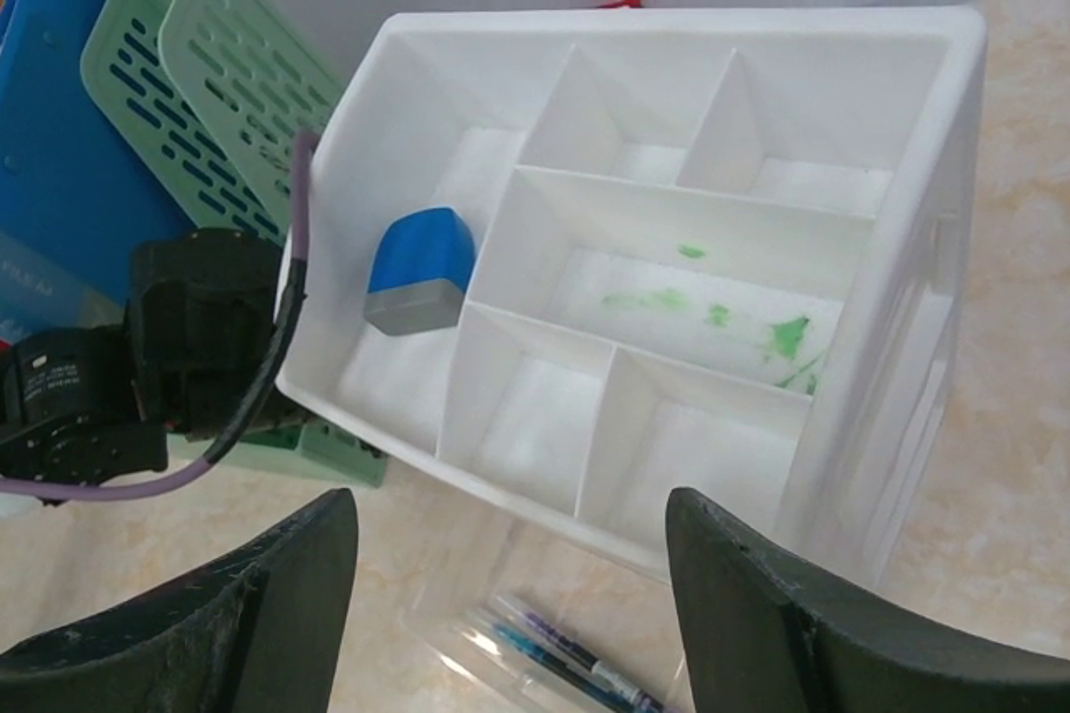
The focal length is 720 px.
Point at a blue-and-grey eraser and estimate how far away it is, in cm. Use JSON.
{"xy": [424, 259], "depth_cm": 30.7}
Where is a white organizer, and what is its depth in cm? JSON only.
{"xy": [699, 167], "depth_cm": 23.5}
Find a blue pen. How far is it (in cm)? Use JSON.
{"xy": [512, 637], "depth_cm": 46.9}
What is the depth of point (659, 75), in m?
0.25
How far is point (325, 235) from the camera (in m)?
0.32
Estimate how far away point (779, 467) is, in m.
0.23
